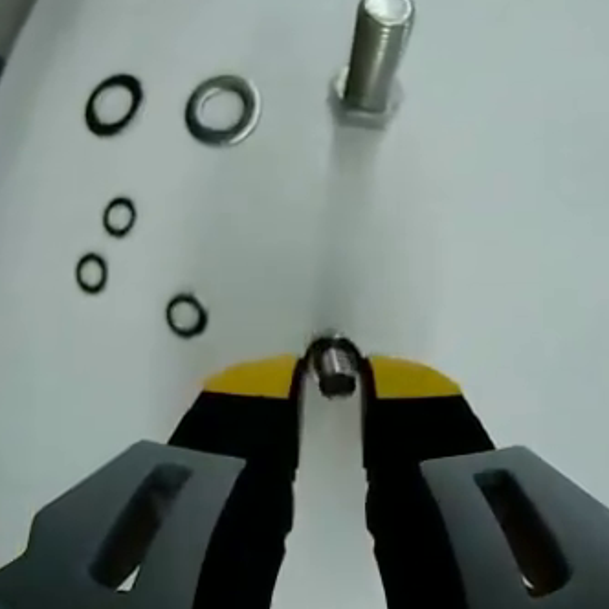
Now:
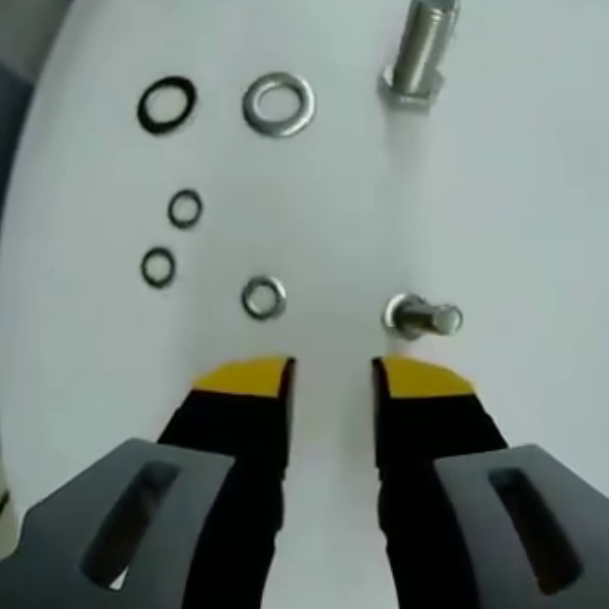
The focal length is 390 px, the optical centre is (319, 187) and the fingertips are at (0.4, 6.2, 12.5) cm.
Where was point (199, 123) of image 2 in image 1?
[142, 127]
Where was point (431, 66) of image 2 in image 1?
[386, 80]
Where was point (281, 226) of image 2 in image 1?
[212, 241]
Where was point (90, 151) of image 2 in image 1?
[39, 149]
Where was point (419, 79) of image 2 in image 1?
[372, 93]
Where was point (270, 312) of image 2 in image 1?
[193, 329]
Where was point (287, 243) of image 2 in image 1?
[218, 256]
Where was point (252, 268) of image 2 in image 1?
[179, 282]
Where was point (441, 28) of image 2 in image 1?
[393, 42]
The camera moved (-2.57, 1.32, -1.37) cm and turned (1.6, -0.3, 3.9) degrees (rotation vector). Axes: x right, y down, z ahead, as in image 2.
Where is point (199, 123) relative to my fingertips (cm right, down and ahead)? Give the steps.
Match in image 1: (142, 127)
Lens distortion: too large to triangulate
Depth by eye ≈ 18.6 cm
Right of the camera ≈ -6.0 cm
Down from the camera ≈ -3.2 cm
Offset = (right, down, depth) − fingertips = (-6.0, -3.2, 18.6) − (0.4, 6.2, 12.5) = (-6.4, -9.4, 6.1) cm
Between the fingers? no
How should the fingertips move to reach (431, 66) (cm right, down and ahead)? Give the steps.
Match in image 1: (386, 80)
Lens distortion: too large to triangulate
Depth by eye ≈ 16.1 cm
Right of the camera ≈ 4.9 cm
Down from the camera ≈ -5.3 cm
Offset = (right, down, depth) − fingertips = (4.9, -5.3, 16.1) − (0.4, 6.2, 12.5) = (4.5, -11.5, 3.6) cm
Between the fingers? no
